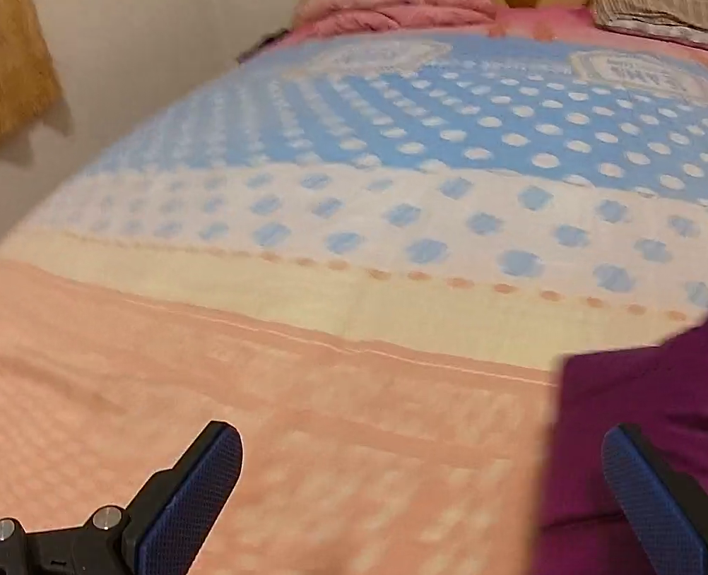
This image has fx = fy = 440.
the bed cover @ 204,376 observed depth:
28.5 centimeters
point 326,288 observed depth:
32.7 centimeters
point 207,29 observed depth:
181.0 centimeters
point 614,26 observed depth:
92.4 centimeters
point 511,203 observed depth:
36.1 centimeters
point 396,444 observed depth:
22.5 centimeters
